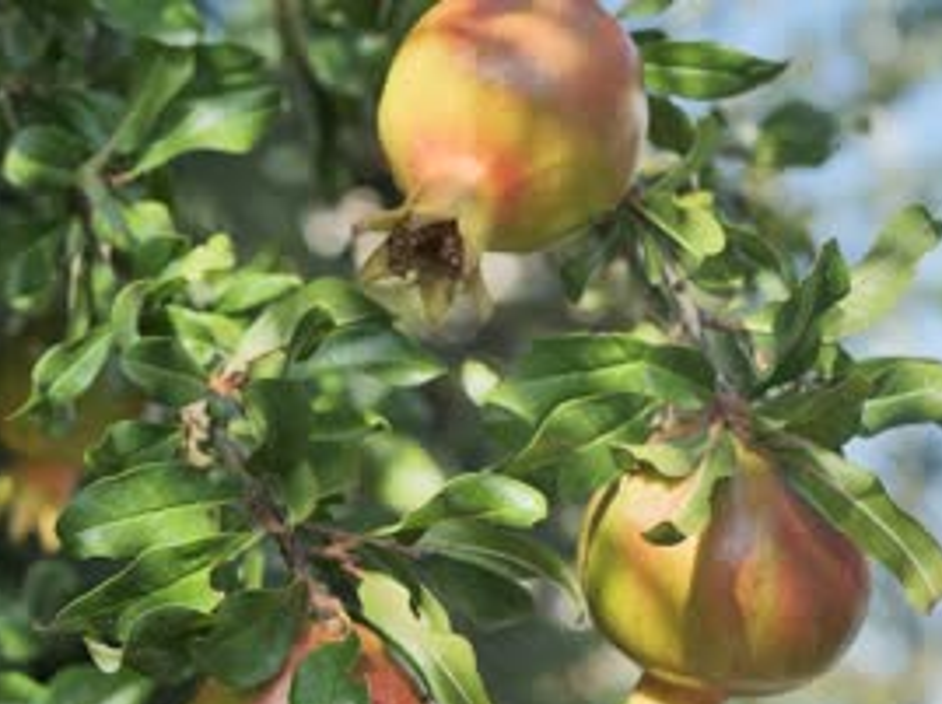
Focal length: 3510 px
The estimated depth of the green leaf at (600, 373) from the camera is 96 cm.
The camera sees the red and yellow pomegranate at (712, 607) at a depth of 90 cm.
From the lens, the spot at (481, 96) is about 91 cm away.
